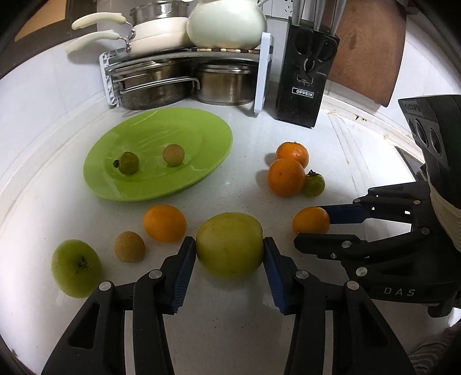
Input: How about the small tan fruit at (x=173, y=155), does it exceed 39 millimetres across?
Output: no
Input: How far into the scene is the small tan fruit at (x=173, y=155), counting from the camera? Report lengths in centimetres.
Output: about 19.5 centimetres
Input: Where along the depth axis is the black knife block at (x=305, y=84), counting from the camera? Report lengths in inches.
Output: about 10.1 inches
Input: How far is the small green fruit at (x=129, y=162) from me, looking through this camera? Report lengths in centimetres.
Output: about 18.2 centimetres
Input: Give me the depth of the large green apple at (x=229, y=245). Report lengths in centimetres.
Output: about 10.3 centimetres
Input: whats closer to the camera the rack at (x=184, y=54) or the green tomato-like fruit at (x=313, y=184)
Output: the green tomato-like fruit
